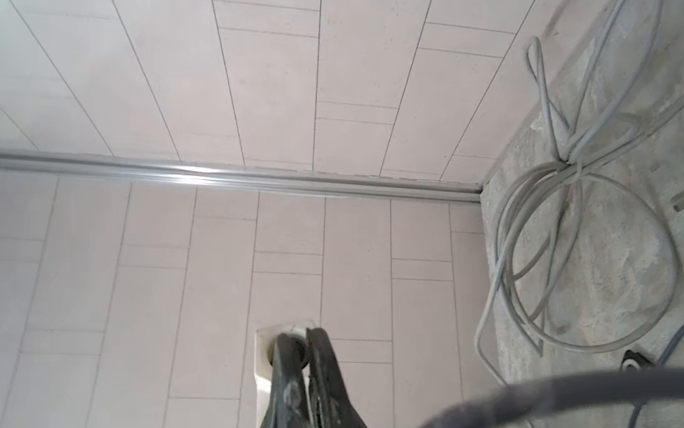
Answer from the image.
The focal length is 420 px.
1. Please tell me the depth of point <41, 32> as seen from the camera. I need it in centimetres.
Approx. 58.2 cm
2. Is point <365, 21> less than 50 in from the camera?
Yep
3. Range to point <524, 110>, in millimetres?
Approx. 663 mm
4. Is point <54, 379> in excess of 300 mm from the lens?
Yep
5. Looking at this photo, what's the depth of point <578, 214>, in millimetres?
Approx. 498 mm
